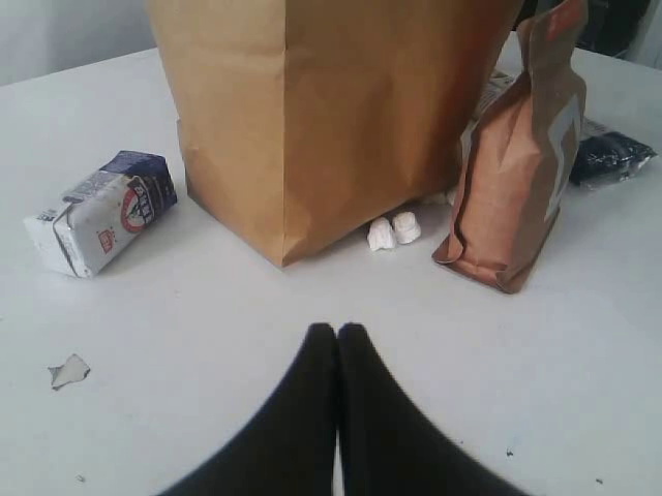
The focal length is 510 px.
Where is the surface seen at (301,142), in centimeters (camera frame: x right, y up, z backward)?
(-1.6, 4.7, -29.1)

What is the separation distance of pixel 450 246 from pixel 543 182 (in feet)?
0.25

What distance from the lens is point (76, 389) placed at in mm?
293

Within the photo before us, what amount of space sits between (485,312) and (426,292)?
0.133ft

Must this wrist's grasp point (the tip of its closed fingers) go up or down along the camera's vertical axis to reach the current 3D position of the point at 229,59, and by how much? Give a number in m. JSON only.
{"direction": "up", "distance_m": 0.121}

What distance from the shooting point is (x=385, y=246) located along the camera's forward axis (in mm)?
388

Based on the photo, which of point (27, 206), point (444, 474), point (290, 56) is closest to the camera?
point (444, 474)

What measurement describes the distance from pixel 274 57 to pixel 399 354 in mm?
186

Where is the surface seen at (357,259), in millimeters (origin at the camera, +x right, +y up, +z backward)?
(20, -26, -382)

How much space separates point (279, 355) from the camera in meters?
0.31

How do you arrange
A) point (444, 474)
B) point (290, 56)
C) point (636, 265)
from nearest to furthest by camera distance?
point (444, 474) → point (290, 56) → point (636, 265)

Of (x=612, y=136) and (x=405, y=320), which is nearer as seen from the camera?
(x=405, y=320)

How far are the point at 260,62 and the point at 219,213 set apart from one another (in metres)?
0.16

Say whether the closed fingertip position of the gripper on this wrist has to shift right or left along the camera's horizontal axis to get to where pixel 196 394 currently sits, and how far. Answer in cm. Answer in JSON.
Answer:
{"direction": "left", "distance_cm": 7.7}

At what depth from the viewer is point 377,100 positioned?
299 millimetres

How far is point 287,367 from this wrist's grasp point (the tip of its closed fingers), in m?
0.19

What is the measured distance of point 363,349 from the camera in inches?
4.01

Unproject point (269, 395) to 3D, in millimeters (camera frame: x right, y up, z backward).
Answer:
(-34, -96, -288)

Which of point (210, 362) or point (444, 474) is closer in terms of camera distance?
point (444, 474)

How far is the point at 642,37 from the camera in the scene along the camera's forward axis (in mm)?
1992

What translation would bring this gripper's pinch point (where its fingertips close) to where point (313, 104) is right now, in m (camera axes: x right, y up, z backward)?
(-0.011, 0.097, -0.158)

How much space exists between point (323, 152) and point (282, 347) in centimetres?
12.3

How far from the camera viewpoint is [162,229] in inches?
16.25

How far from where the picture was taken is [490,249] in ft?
1.12

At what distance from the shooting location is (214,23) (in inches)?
10.51

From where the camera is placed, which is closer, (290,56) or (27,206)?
(290,56)

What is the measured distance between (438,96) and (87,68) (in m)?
0.57
